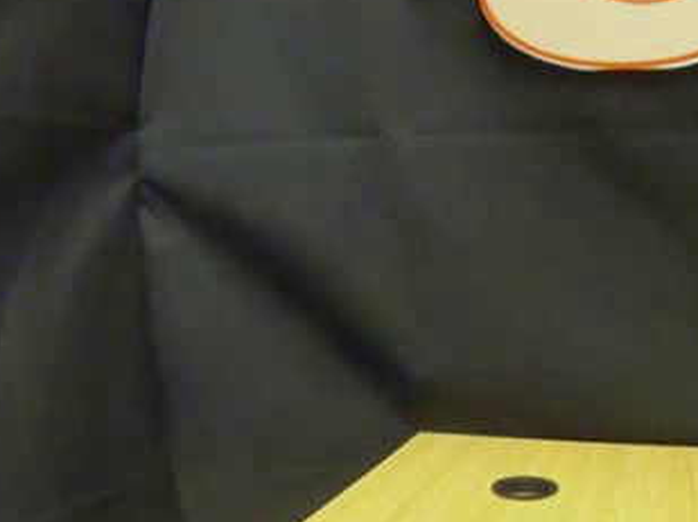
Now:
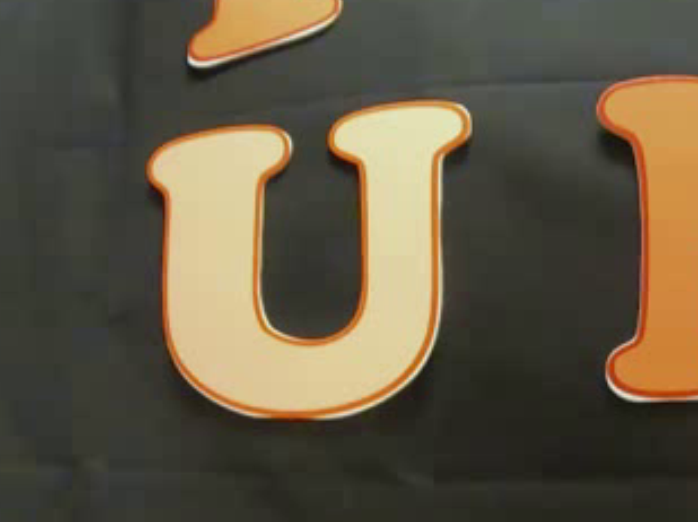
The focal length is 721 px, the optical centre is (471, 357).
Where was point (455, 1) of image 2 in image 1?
out of view
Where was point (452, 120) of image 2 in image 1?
out of view
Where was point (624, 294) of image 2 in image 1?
out of view
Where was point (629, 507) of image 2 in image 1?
out of view
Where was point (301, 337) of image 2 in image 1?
out of view
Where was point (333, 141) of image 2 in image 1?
out of view
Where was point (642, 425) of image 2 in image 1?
out of view
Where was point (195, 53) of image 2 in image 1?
out of view
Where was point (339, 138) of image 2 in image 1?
out of view
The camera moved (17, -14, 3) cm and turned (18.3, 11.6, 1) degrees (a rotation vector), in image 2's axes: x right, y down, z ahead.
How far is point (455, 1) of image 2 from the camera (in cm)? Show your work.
In image 1: out of view, so can't triangulate
Depth by eye ≈ 65.3 cm
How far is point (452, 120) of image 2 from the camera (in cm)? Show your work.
In image 1: out of view, so can't triangulate
Depth by eye ≈ 62.5 cm
